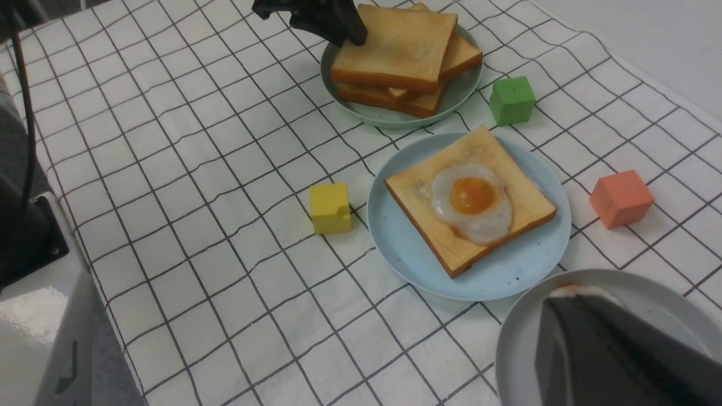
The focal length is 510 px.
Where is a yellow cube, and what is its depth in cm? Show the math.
Location: (329, 195)
Edges: (328, 184), (332, 232)
Span in pixels = sqrt((332 - 328)^2 + (232 - 184)^2) = 48 px
Actual span ≈ 4.6 cm
Depth = focal length * actual span / span in pixels = 510 * 4.6 / 48 = 48.9 cm
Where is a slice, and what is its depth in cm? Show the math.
Location: (477, 148)
Edges: (418, 230), (519, 168)
Span in pixels = sqrt((519 - 418)^2 + (230 - 168)^2) = 119 px
Actual span ≈ 11.5 cm
Depth = focal length * actual span / span in pixels = 510 * 11.5 / 119 = 49.3 cm
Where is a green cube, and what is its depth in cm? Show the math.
Location: (512, 100)
Edges: (489, 105), (535, 96)
Span in pixels = sqrt((535 - 489)^2 + (105 - 96)^2) = 47 px
Actual span ≈ 4.8 cm
Depth = focal length * actual span / span in pixels = 510 * 4.8 / 47 = 52.1 cm
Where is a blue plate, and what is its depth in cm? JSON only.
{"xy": [522, 261], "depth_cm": 46.5}
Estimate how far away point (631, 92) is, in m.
0.572
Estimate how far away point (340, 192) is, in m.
0.481
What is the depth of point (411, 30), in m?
0.583
